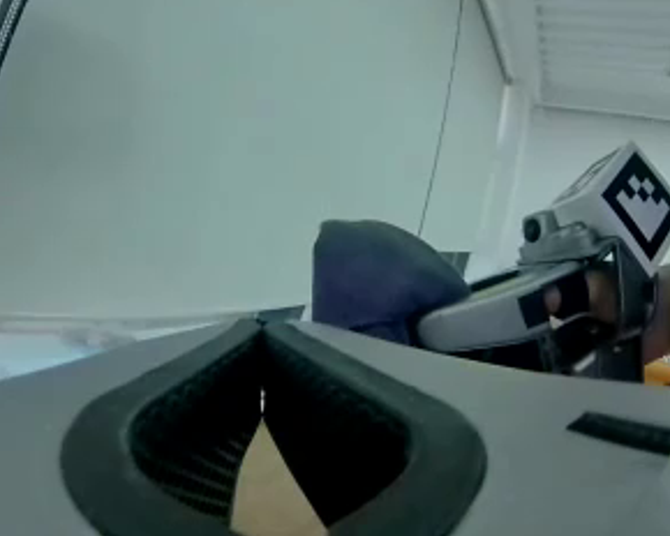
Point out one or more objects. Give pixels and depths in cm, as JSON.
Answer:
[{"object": "cloth", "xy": [384, 269], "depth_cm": 22.4}]

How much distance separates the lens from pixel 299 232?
3.107 ft

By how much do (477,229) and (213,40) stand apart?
294.3 centimetres

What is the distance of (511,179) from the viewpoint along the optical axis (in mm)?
3236

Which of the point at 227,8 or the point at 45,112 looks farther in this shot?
the point at 227,8

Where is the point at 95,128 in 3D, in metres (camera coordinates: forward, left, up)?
(0.424, 0.368, 0.199)

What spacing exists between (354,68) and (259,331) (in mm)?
1031

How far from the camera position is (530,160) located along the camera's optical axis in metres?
3.842

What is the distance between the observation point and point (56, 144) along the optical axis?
385 millimetres

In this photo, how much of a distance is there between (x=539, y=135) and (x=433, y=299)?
457.3 cm

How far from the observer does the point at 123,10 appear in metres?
0.373

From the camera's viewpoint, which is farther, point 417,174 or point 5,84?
point 417,174

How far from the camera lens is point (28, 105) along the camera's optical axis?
12.93 inches

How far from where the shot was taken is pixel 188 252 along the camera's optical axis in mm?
668

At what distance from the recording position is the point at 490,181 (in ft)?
10.475

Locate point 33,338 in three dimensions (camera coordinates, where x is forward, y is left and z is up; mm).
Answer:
(716, 738, -237)

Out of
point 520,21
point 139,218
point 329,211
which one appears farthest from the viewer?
point 520,21

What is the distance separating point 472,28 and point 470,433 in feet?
8.268
